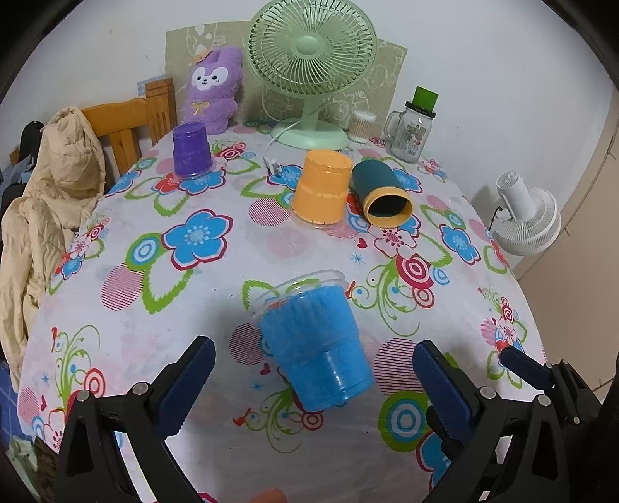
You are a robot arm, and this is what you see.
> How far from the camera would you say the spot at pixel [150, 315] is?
~18.3 cm
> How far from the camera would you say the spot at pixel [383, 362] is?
~19.3 cm
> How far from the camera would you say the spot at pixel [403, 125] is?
~43.2 cm
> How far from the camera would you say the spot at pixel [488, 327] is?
~23.1 cm
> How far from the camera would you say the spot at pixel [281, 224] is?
~28.1 cm
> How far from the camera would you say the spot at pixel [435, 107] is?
~48.1 cm
